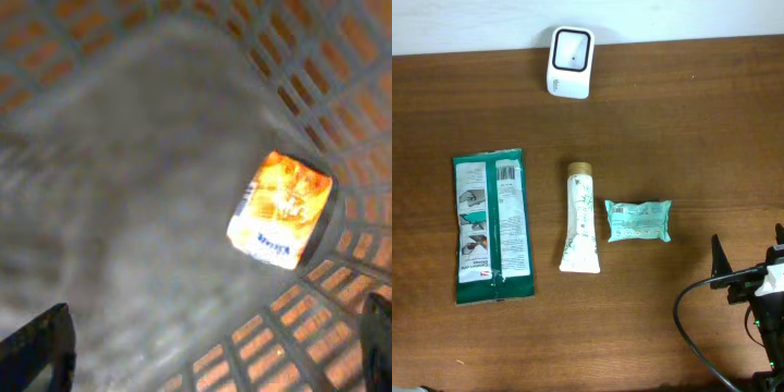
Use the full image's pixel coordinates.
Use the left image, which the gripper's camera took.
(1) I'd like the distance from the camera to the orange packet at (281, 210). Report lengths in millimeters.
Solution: 260 mm
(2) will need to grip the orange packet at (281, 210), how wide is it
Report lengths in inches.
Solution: 2.2 in
